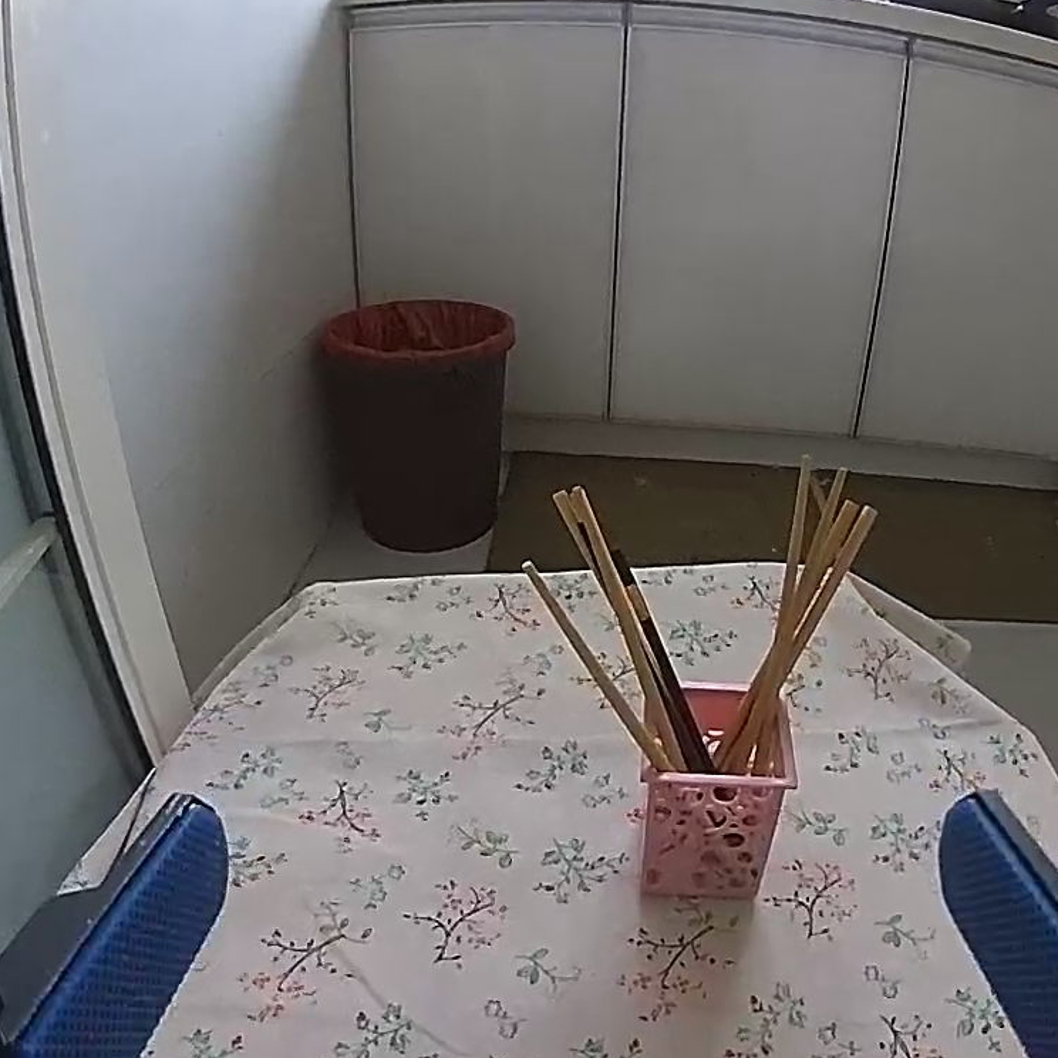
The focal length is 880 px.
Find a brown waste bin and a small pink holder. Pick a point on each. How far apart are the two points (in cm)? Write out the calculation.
Brown waste bin: at (411, 371), depth ≈ 104.9 cm
Small pink holder: at (711, 826), depth ≈ 43.8 cm
Gap across the image ≈ 46.6 cm
Depth gap = 104.9 - 43.8 = 61.1 cm
Distance = √(gap across the image² + depth gap²) = √(46.6² + 61.1²) = 76.8 cm
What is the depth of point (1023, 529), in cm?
132.7
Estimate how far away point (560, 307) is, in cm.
129.2
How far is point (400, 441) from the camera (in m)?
1.115
